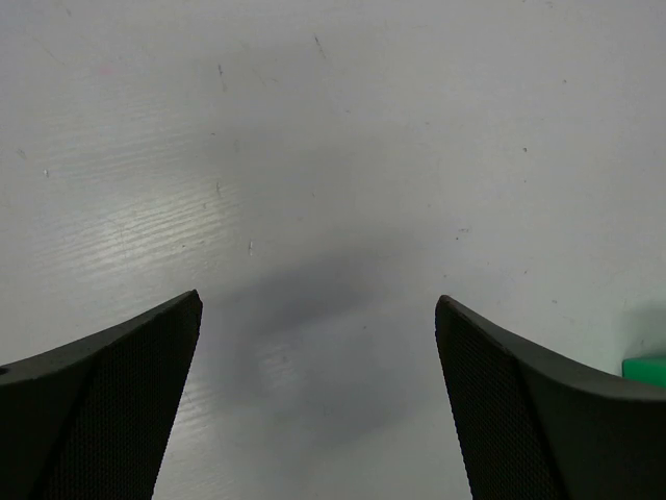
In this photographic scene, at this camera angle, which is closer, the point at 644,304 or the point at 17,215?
the point at 17,215

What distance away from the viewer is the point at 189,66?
0.24m

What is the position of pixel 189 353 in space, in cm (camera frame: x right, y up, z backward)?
(-4.9, -3.5, -14.0)

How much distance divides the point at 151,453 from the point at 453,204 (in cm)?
22.9

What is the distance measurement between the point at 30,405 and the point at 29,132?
0.680 ft

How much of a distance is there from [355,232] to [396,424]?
5.00 inches

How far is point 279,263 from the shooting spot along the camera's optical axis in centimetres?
24.7

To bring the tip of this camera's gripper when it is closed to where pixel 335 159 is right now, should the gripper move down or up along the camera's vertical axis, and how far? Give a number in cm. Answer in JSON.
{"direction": "up", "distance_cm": 7.6}

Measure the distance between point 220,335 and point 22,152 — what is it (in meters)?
0.14

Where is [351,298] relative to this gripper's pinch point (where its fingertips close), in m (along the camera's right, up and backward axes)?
(0.018, -0.011, -0.108)

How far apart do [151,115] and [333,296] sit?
150 millimetres

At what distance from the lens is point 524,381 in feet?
0.26

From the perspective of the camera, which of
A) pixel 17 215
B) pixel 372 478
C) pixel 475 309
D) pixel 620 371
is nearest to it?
pixel 17 215

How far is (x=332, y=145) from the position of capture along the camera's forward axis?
0.26 m

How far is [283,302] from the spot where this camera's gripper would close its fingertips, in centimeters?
10.1

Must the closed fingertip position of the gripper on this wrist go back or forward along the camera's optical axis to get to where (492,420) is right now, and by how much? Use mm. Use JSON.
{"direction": "back", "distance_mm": 55}

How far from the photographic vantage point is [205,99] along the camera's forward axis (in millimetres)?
239

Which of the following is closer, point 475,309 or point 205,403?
point 205,403

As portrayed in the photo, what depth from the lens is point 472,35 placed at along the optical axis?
28.2cm

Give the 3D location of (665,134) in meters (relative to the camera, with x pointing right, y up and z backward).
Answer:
(0.267, 0.094, -0.322)

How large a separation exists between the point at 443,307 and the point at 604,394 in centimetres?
7.4

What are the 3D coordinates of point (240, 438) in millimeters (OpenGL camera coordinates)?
(-54, -110, -240)

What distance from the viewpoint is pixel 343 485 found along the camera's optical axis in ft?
0.83

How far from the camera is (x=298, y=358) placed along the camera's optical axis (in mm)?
249

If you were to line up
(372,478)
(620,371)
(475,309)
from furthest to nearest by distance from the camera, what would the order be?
(620,371), (475,309), (372,478)

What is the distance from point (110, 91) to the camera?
226 mm

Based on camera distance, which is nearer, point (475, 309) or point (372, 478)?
point (372, 478)
